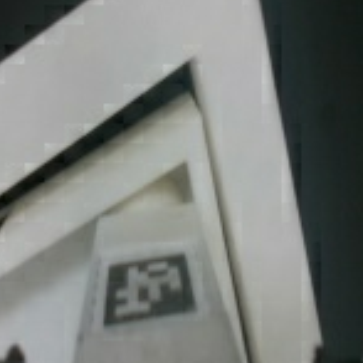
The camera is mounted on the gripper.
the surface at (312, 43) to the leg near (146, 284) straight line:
9.0 cm
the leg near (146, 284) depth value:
9.4 cm
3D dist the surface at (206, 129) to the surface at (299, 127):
4.8 cm
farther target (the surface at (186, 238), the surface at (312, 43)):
the surface at (312, 43)
